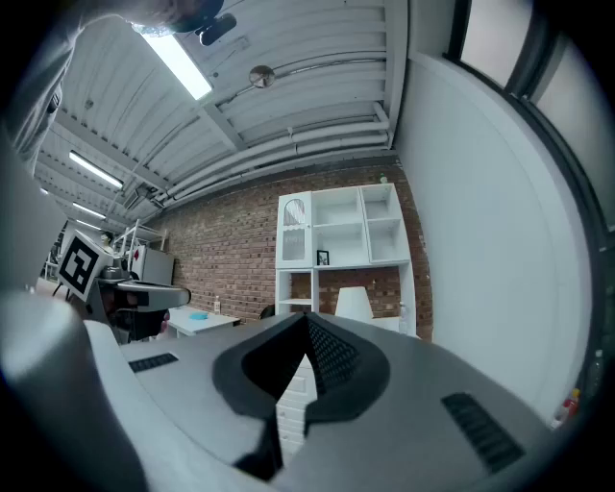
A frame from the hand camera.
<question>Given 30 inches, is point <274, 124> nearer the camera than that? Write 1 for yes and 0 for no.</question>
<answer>0</answer>
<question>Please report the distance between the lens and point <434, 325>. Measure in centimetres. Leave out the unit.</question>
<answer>91.3</answer>
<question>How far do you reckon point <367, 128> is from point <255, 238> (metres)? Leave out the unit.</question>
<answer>1.611</answer>
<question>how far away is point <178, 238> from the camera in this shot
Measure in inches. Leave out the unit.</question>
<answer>80.8</answer>
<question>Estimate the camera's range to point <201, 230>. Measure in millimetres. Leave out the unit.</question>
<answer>1901</answer>
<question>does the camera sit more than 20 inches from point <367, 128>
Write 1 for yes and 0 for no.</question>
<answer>1</answer>
